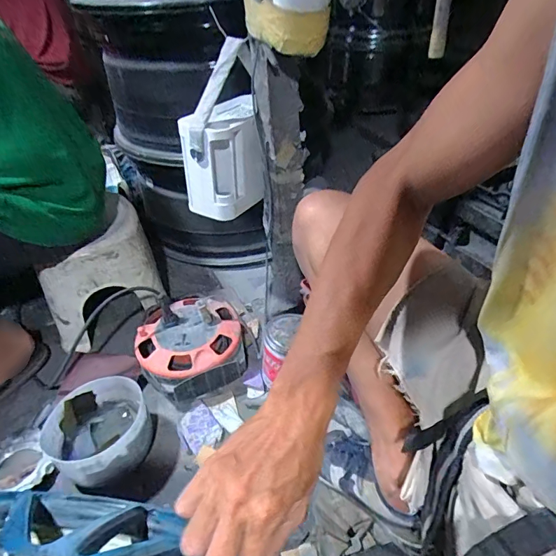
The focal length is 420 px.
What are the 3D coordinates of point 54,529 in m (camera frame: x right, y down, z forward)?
(-0.272, 0.306, 0.516)

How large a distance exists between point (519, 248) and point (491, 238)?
1.281 ft

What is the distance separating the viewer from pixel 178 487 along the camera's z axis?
66.6cm

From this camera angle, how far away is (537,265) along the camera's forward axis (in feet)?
1.029

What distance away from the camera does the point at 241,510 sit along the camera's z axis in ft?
0.963

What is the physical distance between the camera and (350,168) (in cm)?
159.3

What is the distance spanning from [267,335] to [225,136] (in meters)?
0.337

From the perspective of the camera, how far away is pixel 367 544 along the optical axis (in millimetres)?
591

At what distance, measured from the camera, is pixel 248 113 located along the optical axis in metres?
0.708

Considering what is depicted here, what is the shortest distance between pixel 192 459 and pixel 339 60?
1.306 m

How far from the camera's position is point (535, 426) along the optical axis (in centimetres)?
26.6

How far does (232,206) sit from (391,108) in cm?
116.4

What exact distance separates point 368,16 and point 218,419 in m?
1.365

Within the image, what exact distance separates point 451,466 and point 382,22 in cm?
149.2

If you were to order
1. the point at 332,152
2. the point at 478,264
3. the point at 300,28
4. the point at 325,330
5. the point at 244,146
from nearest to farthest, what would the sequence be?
the point at 325,330 → the point at 300,28 → the point at 244,146 → the point at 478,264 → the point at 332,152

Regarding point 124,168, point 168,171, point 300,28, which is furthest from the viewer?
point 124,168

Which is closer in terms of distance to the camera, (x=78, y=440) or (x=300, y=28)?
(x=300, y=28)

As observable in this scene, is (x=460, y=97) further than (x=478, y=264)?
No

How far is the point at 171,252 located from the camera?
42.90 inches

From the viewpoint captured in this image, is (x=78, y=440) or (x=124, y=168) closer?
(x=78, y=440)

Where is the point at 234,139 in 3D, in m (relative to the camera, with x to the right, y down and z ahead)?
(-0.067, -0.213, 0.649)

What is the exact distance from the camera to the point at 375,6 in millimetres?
1405

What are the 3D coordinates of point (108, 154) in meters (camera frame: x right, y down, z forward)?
(-0.442, -0.323, 1.104)
